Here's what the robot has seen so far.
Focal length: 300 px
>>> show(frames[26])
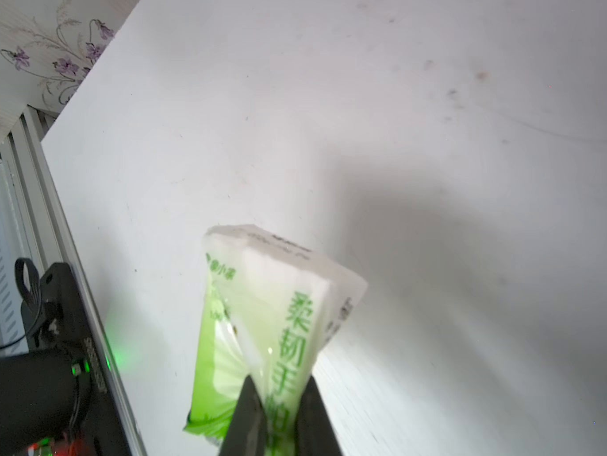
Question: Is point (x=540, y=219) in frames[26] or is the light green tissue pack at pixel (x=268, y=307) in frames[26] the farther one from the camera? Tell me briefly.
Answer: Point (x=540, y=219) in frames[26], I'd say.

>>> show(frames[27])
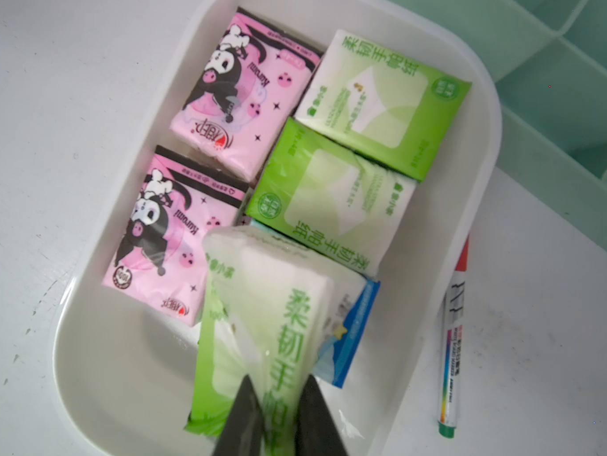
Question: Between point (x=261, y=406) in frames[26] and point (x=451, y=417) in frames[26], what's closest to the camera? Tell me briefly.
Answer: Should be point (x=261, y=406) in frames[26].

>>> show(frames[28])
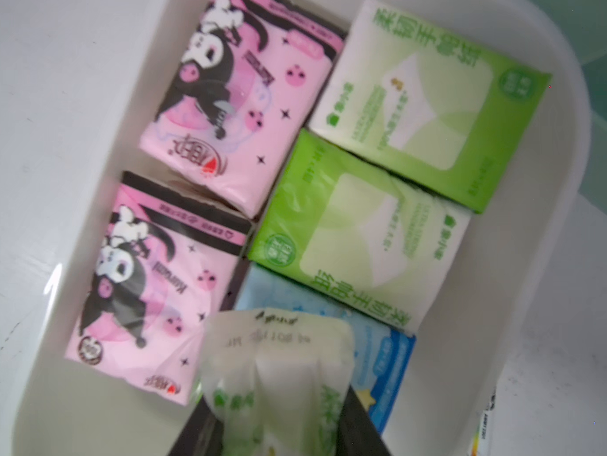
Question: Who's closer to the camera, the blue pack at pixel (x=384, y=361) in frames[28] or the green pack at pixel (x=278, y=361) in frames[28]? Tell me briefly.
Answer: I'd say the green pack.

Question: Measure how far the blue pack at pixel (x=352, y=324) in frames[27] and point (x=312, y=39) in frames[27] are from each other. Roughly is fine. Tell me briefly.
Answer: roughly 6 inches

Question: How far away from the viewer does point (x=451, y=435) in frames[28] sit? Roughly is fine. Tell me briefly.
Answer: Approximately 5 inches.

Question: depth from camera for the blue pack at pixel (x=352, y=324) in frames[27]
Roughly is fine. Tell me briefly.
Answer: The camera is 6 inches from the blue pack at pixel (x=352, y=324) in frames[27].

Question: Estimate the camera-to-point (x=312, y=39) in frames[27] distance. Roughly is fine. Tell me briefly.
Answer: Roughly 6 inches from the viewpoint.

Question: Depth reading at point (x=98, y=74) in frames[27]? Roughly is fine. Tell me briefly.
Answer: Depth: 8 inches.

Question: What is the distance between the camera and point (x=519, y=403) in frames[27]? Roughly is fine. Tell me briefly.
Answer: 9 inches from the camera.

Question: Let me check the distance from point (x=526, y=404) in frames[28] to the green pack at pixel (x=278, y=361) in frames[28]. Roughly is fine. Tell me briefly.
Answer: Straight line: 8 inches.

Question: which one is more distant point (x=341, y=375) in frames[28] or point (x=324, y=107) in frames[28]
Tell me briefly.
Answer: Point (x=324, y=107) in frames[28], it's more distant.

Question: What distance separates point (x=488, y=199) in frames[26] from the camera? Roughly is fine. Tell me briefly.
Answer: Approximately 6 inches.

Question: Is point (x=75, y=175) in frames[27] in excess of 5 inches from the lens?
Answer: Yep.

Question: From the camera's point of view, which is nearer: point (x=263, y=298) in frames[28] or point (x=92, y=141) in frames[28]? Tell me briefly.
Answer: Point (x=263, y=298) in frames[28] is closer to the camera.

